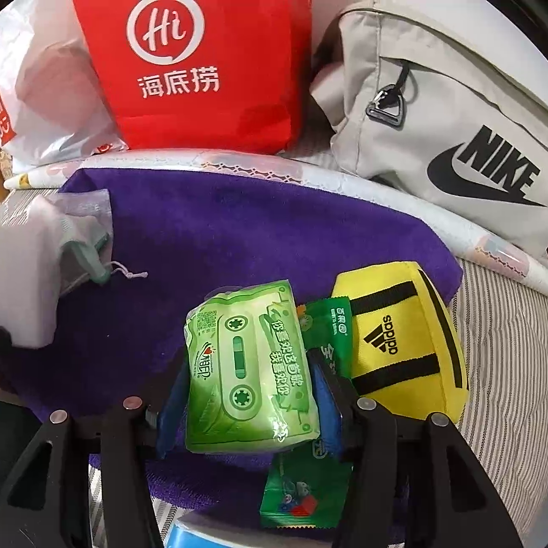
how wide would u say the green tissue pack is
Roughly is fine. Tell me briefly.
Around 0.05 m, I'd say.

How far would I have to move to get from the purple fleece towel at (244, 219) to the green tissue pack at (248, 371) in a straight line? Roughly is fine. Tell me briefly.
About 0.13 m apart.

